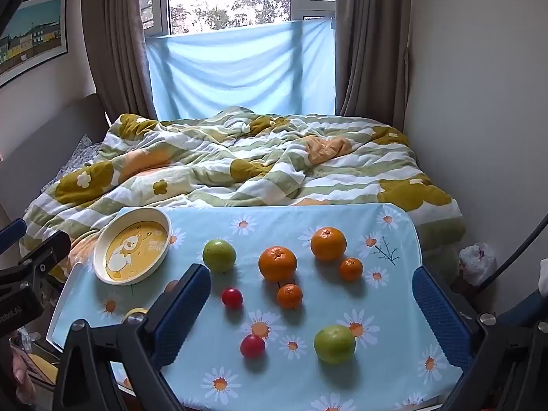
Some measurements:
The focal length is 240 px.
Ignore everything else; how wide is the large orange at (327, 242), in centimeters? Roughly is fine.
About 6 centimeters.
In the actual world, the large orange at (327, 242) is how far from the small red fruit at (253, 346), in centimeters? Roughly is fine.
About 19 centimeters.
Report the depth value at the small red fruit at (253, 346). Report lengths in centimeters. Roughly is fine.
About 26 centimeters.
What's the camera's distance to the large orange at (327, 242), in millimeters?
About 371 millimeters.
